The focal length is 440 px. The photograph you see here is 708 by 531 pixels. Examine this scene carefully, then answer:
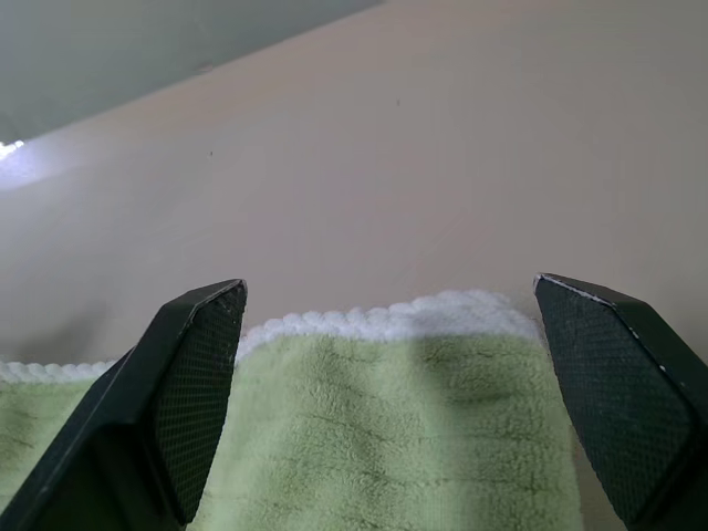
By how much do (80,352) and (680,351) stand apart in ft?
0.880

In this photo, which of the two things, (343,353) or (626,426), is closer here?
(626,426)

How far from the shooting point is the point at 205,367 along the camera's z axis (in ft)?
0.246

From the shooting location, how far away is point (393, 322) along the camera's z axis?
162 mm

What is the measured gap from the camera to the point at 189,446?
6.8 centimetres

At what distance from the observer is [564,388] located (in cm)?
8.6

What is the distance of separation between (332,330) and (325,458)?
48mm

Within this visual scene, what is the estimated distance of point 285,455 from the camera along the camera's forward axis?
14.8 centimetres

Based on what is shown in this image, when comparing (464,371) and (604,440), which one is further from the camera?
(464,371)

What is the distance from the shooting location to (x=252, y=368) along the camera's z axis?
0.573 ft

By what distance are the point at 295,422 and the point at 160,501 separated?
9.3 centimetres

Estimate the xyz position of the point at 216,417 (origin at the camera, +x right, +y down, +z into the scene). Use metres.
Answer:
(-0.024, 0.028, 0.079)

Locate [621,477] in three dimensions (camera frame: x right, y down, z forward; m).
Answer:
(0.043, 0.034, 0.069)

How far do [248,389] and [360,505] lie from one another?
0.204 ft

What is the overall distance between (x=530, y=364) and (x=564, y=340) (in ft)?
0.139

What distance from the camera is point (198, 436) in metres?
0.071

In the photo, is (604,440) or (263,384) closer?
(604,440)

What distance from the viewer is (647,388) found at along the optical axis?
6.4 centimetres

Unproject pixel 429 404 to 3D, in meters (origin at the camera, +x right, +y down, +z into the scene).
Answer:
(0.025, 0.043, 0.136)

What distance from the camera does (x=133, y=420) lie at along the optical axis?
0.056 meters

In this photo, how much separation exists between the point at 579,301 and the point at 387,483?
3.22 inches
